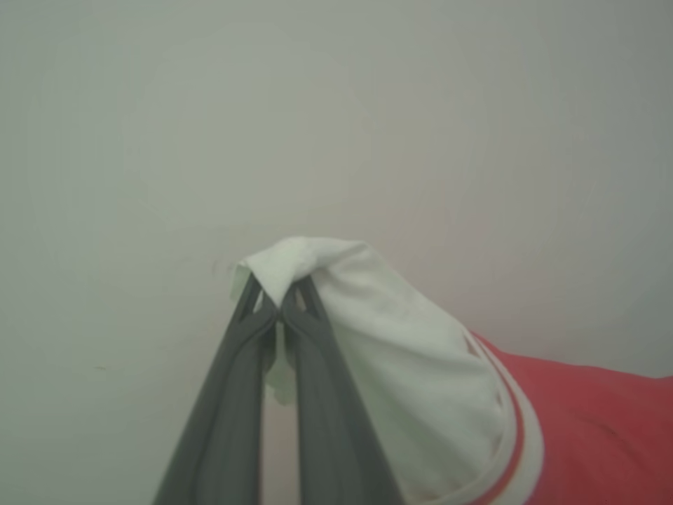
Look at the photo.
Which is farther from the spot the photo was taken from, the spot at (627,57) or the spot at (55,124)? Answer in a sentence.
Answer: Between the spot at (627,57) and the spot at (55,124), the more distant from the lens is the spot at (627,57).
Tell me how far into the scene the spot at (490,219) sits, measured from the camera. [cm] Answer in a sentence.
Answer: The distance from the camera to the spot at (490,219) is 31.8 centimeters.
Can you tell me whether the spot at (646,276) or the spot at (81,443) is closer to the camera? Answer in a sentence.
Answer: From the camera's viewpoint, the closer of the spot at (646,276) and the spot at (81,443) is the spot at (81,443).
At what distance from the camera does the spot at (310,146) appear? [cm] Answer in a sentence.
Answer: From the viewpoint of this photo, the spot at (310,146) is 27.3 centimeters away.
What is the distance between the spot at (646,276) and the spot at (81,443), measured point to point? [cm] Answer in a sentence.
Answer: Going straight from the spot at (646,276) to the spot at (81,443) covers 58.6 centimeters.
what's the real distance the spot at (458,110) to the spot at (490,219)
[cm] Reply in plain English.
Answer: Straight-line distance, the spot at (458,110) to the spot at (490,219): 9.9 centimeters.
